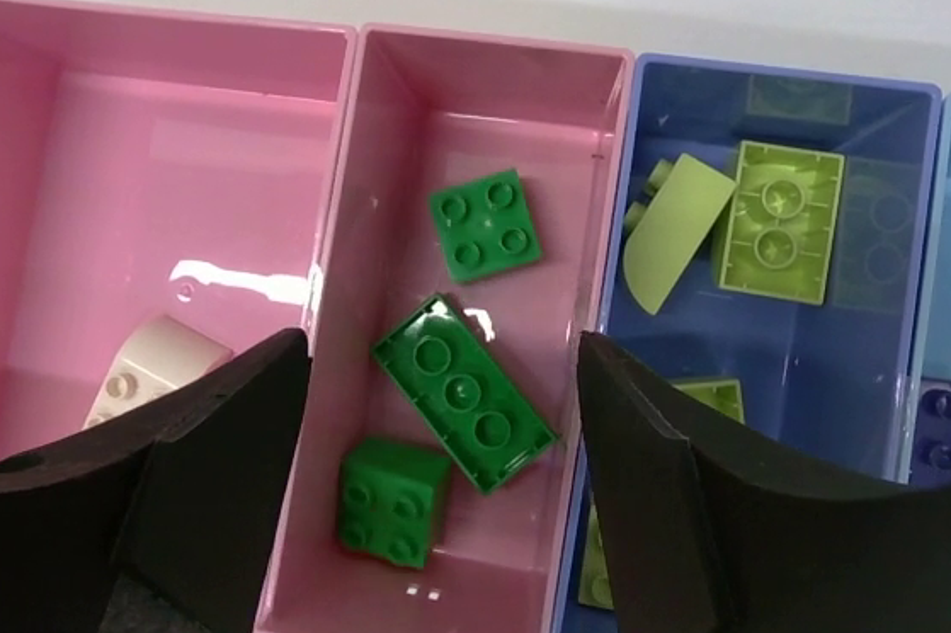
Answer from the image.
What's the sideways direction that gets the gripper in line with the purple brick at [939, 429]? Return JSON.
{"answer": "right"}
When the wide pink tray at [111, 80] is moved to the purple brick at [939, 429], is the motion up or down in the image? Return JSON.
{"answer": "down"}
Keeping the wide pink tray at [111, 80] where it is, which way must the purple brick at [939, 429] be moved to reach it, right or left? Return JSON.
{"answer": "left"}
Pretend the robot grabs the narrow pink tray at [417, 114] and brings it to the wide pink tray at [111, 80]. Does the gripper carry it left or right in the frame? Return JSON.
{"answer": "left"}
